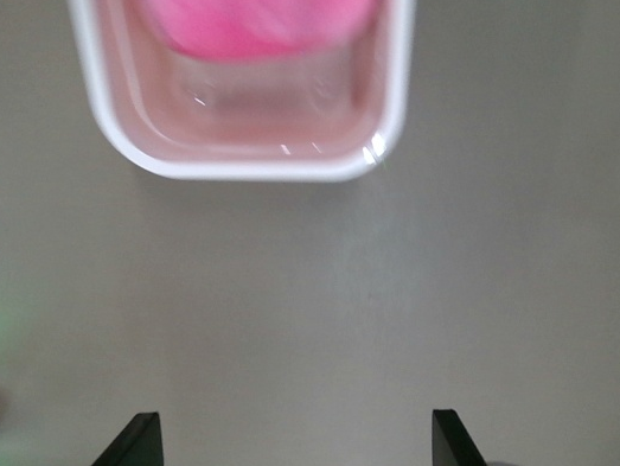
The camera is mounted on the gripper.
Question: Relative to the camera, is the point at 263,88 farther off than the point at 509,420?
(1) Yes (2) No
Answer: 2

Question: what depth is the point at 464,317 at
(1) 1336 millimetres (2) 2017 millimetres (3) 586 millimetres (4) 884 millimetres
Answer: 3

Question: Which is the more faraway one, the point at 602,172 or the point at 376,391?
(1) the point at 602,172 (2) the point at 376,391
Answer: 2

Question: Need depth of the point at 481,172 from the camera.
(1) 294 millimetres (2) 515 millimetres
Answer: 2

